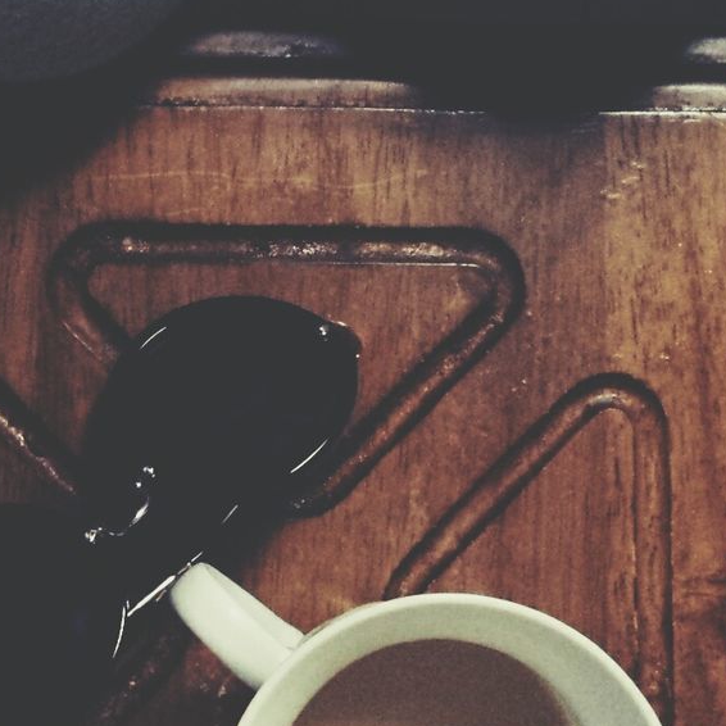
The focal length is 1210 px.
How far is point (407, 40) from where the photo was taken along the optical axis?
45 centimetres

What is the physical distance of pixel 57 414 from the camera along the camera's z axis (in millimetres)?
426

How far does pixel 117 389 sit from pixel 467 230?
0.14 metres

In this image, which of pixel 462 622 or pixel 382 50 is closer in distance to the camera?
pixel 462 622

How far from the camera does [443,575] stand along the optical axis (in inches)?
16.9

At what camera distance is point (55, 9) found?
41cm

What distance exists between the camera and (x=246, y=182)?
1.45 ft

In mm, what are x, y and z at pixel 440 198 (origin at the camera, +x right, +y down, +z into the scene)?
(27, -57, 449)

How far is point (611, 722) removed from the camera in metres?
0.35

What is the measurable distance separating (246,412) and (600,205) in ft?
0.48

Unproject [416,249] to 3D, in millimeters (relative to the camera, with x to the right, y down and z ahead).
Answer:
(18, -39, 446)

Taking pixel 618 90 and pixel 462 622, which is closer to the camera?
pixel 462 622

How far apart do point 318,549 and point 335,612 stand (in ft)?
0.08

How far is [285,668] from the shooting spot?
319 millimetres

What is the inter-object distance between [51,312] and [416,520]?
0.15 m

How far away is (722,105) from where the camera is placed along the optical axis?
18.1 inches

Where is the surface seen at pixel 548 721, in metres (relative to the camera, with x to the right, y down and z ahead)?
(0.06, 0.11, 0.38)

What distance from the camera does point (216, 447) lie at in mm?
424

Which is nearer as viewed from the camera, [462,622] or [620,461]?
[462,622]

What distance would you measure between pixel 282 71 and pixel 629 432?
18 centimetres
